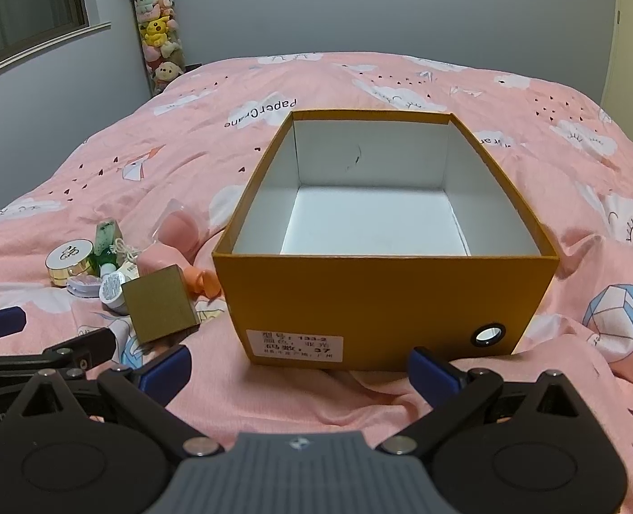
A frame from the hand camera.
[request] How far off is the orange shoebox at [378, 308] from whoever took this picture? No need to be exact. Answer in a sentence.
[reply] The depth is 21 cm.
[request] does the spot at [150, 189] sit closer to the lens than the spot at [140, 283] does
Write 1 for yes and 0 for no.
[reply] 0
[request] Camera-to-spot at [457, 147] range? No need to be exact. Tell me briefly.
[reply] Roughly 37 cm from the viewpoint.
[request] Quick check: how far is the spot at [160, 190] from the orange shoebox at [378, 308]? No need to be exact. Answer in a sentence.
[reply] The distance is about 41 cm.
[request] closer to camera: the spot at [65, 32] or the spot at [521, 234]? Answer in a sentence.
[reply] The spot at [521, 234] is nearer.
